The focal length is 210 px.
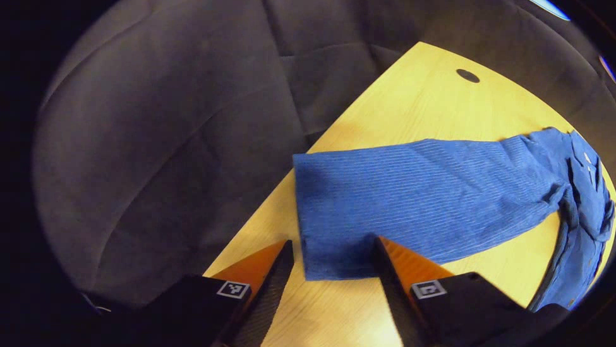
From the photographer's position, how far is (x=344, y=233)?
146 millimetres

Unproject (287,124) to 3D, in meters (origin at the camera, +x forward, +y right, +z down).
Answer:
(0.547, -0.059, -0.155)

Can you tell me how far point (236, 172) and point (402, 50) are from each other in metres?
0.59

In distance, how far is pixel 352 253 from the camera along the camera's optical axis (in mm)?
136

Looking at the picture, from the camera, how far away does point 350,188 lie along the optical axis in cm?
16.6

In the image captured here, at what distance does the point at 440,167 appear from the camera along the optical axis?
15.8cm

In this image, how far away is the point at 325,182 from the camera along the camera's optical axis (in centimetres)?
17.5

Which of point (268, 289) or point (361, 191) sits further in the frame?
point (361, 191)

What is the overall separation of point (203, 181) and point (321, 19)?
0.54 metres

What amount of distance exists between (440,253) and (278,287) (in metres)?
0.12

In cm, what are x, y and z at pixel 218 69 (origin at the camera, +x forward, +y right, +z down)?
(32.9, -18.9, -23.3)

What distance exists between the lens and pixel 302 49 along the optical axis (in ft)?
1.39

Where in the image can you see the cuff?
(334, 255)

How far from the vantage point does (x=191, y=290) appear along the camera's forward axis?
65mm

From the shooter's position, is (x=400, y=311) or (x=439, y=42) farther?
(x=439, y=42)

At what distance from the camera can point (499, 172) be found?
13.6 centimetres

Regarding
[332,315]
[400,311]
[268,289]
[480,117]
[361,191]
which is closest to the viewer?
[400,311]

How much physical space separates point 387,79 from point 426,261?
28.0 centimetres
